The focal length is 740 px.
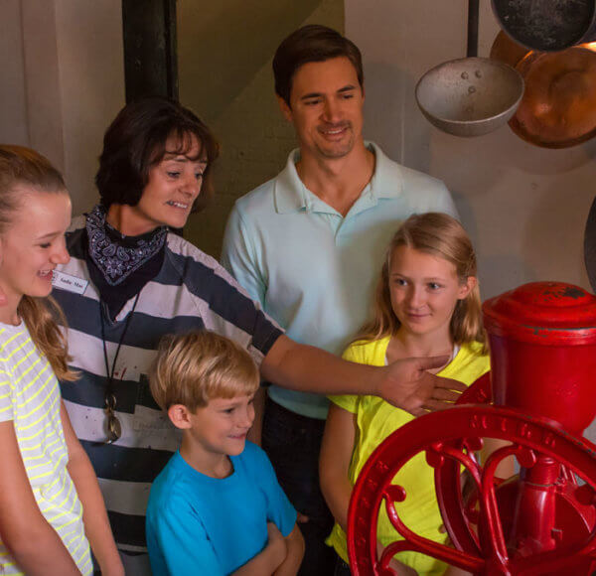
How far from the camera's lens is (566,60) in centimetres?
185

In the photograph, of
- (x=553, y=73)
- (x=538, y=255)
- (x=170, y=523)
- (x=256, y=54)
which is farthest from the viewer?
(x=256, y=54)

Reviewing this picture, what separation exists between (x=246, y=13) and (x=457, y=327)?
2.76 meters

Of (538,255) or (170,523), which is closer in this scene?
(170,523)

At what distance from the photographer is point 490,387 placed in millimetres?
1068

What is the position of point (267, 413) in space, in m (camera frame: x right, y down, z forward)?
(-0.08, 0.35, 2.05)

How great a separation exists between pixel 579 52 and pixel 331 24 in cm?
313

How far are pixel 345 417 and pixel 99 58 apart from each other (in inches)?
79.0

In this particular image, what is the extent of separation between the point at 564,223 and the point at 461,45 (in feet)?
2.06

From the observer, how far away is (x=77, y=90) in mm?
3021

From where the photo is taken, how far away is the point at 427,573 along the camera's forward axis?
5.48 feet

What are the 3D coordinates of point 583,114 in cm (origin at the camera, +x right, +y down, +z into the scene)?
(71, -43, 185)

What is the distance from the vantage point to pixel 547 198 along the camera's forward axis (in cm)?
221

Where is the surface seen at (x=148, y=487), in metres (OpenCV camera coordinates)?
(-0.33, 0.44, 1.65)

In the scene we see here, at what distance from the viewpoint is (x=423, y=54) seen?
2338mm

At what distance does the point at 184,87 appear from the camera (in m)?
4.26

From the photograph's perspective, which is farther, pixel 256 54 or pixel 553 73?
pixel 256 54

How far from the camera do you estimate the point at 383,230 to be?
1.90 metres

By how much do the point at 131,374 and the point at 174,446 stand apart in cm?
19

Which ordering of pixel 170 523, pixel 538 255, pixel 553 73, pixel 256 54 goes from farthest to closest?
pixel 256 54 → pixel 538 255 → pixel 553 73 → pixel 170 523

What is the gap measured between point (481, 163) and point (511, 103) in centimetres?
64

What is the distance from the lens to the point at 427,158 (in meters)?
2.40

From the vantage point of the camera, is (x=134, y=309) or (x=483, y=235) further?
(x=483, y=235)
